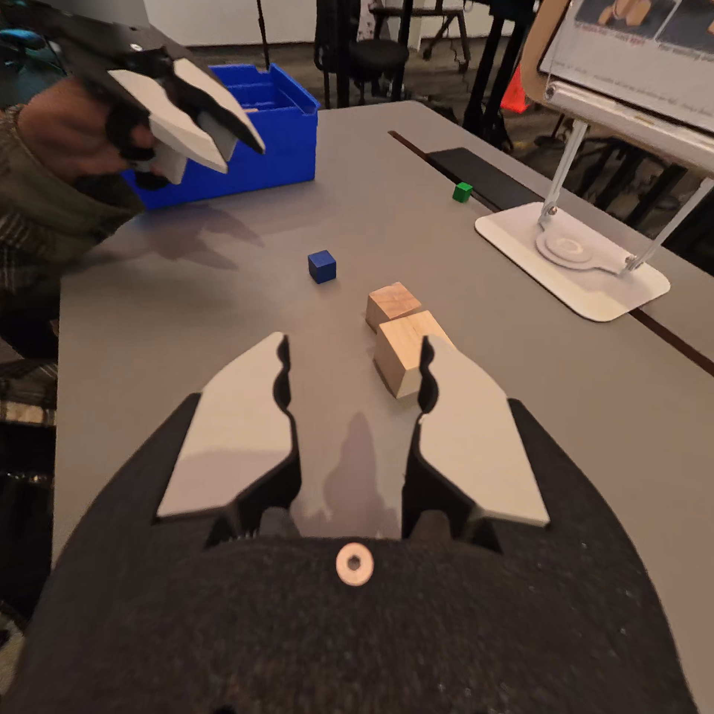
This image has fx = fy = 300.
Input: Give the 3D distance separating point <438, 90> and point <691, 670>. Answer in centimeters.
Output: 435.9 cm
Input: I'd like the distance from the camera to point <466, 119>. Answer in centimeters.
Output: 228.8 cm
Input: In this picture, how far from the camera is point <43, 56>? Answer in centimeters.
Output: 158.7 cm
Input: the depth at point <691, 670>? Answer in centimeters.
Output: 18.2 cm
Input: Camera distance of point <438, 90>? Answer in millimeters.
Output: 3218 mm
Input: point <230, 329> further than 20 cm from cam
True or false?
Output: true
